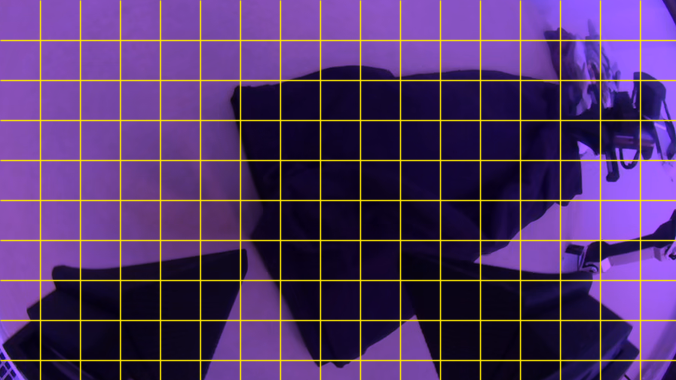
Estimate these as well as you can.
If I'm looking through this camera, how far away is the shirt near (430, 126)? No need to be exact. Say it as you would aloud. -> seventeen centimetres
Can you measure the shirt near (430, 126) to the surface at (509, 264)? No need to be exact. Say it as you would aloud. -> twenty-four centimetres
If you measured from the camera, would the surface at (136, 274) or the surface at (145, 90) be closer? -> the surface at (136, 274)
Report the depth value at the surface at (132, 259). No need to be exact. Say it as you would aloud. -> ten centimetres
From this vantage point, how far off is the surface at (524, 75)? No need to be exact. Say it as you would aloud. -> thirty centimetres
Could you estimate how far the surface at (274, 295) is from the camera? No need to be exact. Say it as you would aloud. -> fourteen centimetres
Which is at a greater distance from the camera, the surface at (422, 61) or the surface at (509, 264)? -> the surface at (509, 264)
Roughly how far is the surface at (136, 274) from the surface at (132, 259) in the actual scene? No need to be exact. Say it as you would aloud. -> eight centimetres
